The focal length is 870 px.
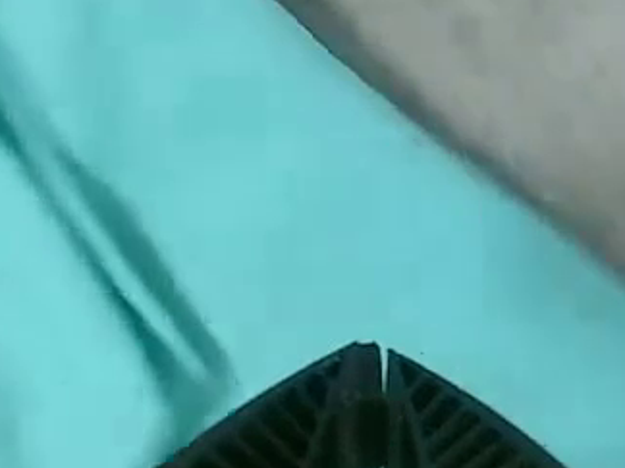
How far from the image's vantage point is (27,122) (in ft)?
0.63

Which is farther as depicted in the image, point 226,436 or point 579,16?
point 579,16

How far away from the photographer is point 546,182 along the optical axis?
7.52 inches

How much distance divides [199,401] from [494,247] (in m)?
0.08

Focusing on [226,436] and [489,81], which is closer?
[226,436]

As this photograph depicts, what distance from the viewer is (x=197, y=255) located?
0.643 feet

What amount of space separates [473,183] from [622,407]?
0.213 feet

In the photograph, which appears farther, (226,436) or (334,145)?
(334,145)

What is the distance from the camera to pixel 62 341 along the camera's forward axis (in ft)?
0.67

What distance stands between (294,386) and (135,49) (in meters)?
0.10

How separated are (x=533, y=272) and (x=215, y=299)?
0.234 feet

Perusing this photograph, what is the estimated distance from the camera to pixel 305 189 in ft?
0.62

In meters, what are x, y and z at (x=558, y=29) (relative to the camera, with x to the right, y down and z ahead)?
(0.053, -0.045, 0.184)

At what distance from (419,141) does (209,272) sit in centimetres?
5.5

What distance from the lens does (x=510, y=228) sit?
189 millimetres

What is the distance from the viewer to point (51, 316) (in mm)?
202

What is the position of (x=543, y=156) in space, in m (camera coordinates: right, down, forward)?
(0.051, -0.017, 0.190)

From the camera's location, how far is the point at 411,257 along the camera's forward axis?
19.2cm

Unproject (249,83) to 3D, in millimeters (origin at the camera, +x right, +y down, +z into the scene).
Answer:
(-13, -31, 186)

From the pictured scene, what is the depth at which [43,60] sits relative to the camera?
0.625 ft
